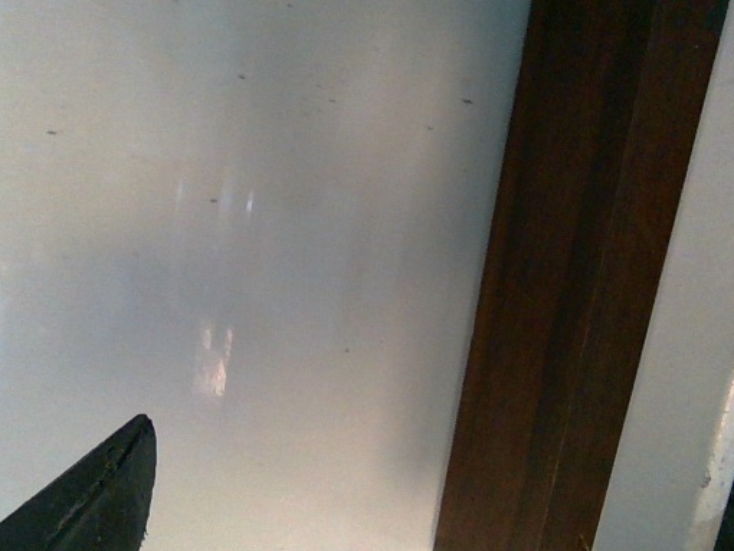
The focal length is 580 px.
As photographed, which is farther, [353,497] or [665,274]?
[353,497]

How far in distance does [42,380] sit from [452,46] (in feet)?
0.69

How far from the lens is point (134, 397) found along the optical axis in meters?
0.20

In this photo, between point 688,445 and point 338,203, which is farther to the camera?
point 338,203

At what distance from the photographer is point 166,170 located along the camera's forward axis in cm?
19.9

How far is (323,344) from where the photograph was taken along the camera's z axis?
243 mm

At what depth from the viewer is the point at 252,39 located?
0.21 m

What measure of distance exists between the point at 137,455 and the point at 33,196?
0.13m

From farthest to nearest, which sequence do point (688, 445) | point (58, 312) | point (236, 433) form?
point (236, 433), point (58, 312), point (688, 445)

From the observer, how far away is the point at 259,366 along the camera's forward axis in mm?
229

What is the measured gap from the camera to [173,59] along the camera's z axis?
19.5cm

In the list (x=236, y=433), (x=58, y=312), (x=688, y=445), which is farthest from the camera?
(x=236, y=433)

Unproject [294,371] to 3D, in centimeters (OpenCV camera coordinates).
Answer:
(-3.1, 4.0, 23.7)

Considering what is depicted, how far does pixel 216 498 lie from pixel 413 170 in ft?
0.53

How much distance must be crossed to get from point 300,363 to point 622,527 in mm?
171

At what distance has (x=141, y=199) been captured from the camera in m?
0.20

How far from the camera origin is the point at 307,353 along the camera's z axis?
23.9 centimetres

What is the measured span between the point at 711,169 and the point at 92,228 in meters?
0.18

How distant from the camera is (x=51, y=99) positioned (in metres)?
0.18

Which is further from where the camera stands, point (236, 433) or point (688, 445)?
point (236, 433)

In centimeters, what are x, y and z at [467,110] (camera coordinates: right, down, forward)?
(4.5, -7.4, 26.3)

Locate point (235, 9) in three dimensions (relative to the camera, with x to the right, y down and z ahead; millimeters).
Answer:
(-46, -93, 203)

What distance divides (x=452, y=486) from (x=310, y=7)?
22.8 centimetres
